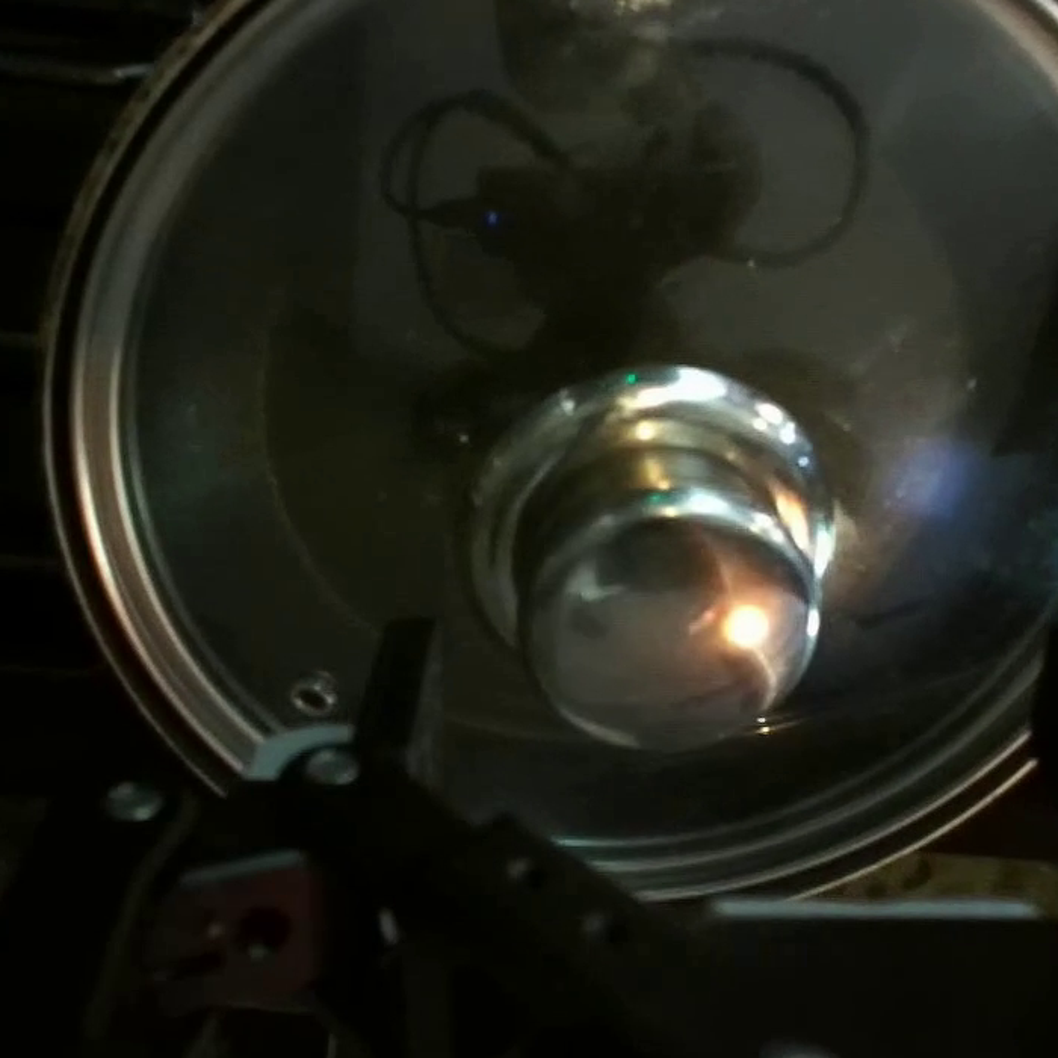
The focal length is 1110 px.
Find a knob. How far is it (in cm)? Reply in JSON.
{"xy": [655, 508], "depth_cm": 15.0}
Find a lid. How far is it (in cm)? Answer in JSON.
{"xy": [641, 334], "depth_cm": 19.6}
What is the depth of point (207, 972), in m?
0.113
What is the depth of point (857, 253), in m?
0.190
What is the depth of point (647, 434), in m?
0.164
